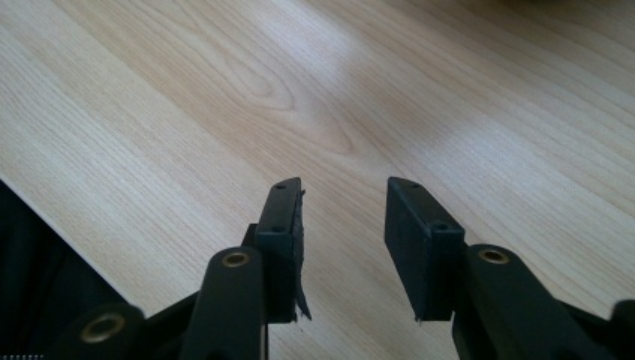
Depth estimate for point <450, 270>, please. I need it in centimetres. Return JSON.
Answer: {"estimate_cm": 7.5}
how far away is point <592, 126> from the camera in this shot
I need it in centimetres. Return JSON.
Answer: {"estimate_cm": 15.7}
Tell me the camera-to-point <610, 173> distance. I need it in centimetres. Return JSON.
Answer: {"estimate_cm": 15.2}
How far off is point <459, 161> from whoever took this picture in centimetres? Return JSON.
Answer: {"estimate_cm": 15.5}
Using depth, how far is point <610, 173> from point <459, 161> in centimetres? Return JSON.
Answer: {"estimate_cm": 7.1}
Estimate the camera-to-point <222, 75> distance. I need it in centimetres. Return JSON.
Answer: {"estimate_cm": 16.7}
